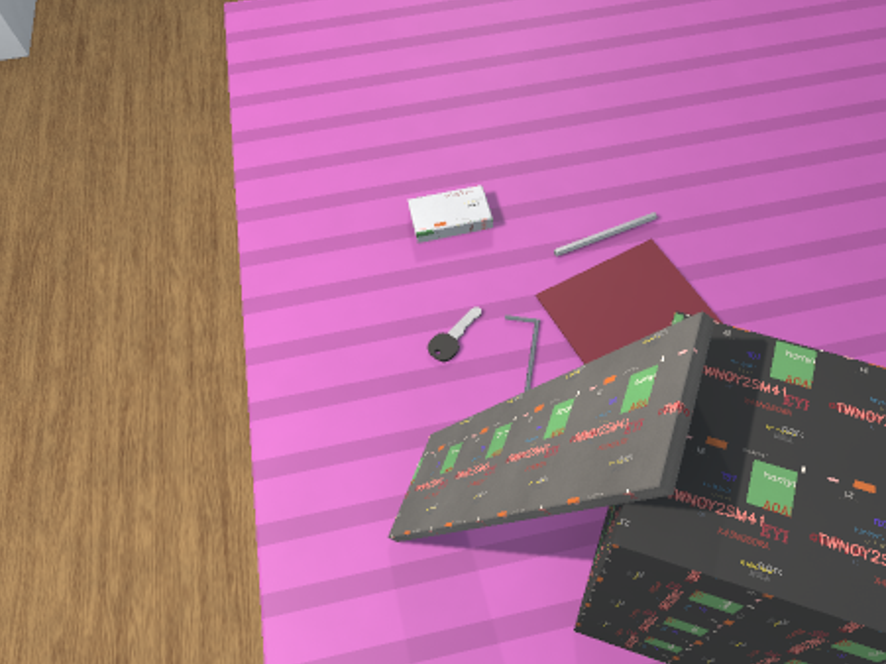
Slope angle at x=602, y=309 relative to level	0°
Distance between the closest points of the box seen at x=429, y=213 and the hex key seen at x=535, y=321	7.4 cm
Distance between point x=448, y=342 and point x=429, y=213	10.3 cm
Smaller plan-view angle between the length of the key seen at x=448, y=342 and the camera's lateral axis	49°
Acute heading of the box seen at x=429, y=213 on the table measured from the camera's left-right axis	12°
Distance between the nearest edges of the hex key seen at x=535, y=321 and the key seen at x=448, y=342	1.6 cm
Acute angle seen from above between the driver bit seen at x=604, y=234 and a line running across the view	22°
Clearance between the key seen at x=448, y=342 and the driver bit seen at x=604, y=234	6.8 cm
